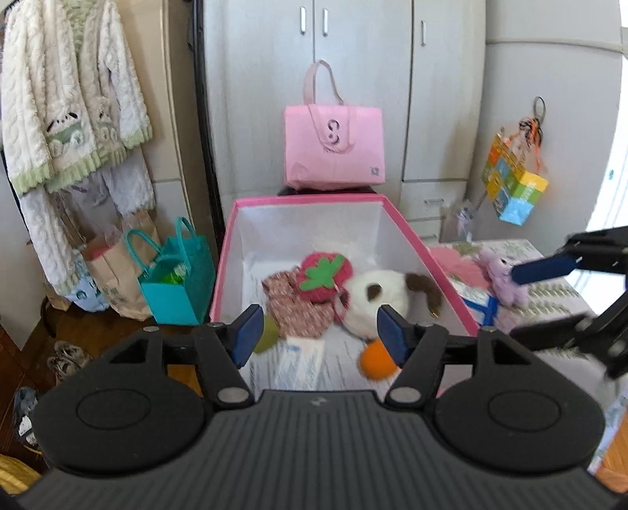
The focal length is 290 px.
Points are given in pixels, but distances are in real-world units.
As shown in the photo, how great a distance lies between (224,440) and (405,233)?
315 millimetres

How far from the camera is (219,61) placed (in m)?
0.76

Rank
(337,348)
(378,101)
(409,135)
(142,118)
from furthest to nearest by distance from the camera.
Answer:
(409,135)
(378,101)
(142,118)
(337,348)

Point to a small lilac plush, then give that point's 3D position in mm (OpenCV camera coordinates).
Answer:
(501, 281), at (268, 54, 365)

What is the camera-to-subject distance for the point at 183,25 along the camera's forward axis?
2.710ft

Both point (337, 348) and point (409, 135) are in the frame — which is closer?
point (337, 348)

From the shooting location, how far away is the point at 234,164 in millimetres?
968

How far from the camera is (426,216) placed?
124.3 centimetres

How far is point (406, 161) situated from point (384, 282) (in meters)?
0.91

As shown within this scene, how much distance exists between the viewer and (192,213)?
1169 mm

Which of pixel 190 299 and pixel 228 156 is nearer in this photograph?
pixel 190 299

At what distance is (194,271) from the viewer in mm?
919

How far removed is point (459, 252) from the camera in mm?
470

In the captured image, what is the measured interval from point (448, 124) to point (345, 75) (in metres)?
0.46

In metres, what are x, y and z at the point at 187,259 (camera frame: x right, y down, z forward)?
(-0.418, 0.050, 0.880)

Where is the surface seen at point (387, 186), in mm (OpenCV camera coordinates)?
(281, -229, 1125)

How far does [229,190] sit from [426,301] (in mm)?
898

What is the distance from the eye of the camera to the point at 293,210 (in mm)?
384
